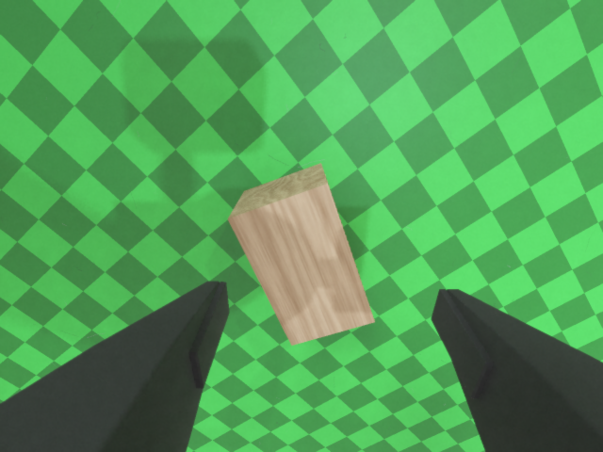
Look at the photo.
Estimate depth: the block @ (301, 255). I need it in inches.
6.1 inches
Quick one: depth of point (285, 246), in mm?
152 millimeters
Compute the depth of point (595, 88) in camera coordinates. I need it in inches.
6.6 inches
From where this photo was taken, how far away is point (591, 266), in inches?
8.4 inches
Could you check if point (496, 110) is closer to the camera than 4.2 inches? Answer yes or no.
no
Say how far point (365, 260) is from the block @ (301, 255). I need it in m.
0.072 meters
